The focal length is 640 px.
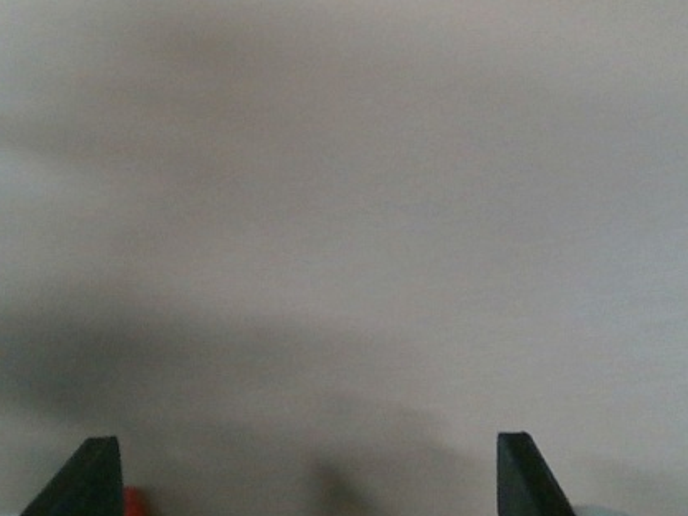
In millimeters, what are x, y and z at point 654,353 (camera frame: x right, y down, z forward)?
(99, 30, 203)

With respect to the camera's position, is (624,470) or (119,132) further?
(119,132)

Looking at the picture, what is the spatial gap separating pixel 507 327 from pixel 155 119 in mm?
155

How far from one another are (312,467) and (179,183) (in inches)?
4.51

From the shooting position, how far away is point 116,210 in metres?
0.248

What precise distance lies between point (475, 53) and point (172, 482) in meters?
0.187

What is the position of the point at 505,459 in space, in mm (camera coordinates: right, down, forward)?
(35, 43, 140)

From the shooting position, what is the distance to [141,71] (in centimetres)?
25.5

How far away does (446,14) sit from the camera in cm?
23.2

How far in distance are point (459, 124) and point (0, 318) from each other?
0.191 metres

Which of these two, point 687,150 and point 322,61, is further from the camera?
point 322,61

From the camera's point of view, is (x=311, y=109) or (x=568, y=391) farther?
(x=311, y=109)

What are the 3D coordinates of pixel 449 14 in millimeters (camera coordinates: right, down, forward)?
(39, -91, 232)

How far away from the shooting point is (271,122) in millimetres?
241

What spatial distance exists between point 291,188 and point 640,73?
0.130 metres

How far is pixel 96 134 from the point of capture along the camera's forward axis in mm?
255

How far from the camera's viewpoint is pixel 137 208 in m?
0.246

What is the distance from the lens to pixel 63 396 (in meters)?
0.242

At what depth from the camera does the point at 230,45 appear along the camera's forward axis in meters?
0.249

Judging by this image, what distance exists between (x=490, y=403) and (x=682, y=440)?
5.9 cm

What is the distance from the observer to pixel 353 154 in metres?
0.232
